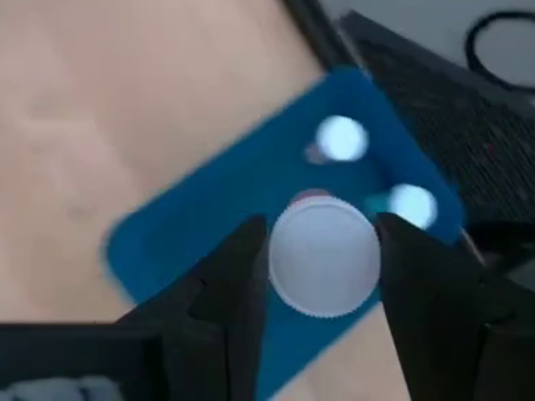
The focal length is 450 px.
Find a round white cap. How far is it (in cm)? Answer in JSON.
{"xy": [324, 242], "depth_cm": 10.1}
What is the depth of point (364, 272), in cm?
10.0
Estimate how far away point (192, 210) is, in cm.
30.9
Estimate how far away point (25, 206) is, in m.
0.292
